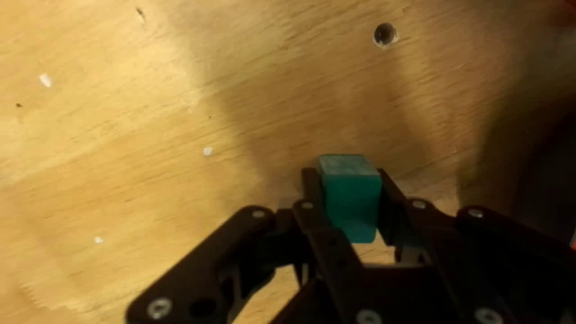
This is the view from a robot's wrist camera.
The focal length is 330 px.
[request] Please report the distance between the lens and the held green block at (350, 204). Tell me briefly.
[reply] 0.143 m or so.
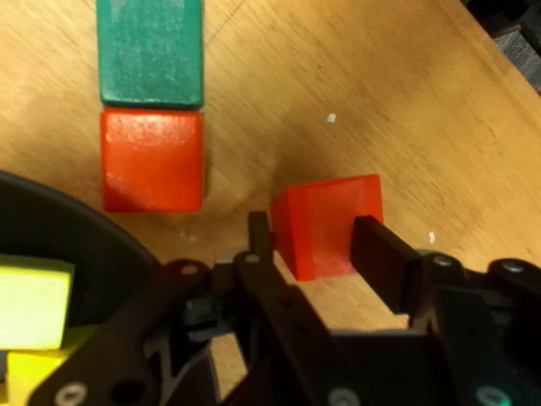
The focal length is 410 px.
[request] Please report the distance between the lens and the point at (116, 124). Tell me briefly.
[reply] 0.144 m or so.
